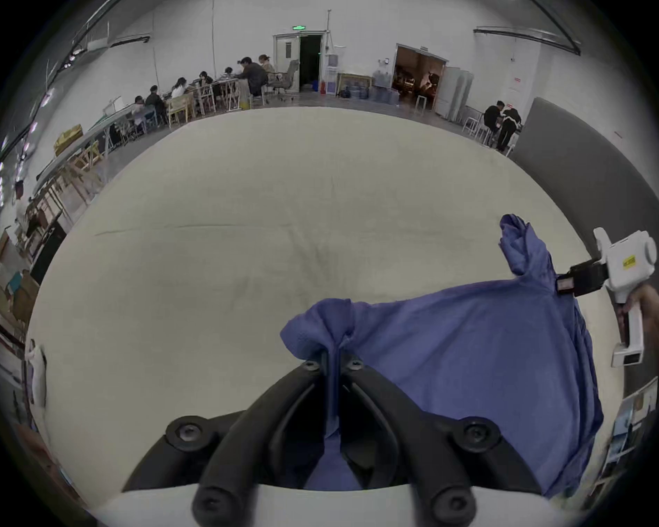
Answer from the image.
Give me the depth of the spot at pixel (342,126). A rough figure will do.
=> About 56 cm.
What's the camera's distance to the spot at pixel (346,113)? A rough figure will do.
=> About 71 cm.
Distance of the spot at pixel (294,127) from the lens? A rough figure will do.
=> About 53 cm.
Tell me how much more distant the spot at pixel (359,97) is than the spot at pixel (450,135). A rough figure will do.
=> About 345 cm.
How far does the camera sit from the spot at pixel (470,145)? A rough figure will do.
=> About 68 cm.
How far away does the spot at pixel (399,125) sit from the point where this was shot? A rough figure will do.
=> About 66 cm.
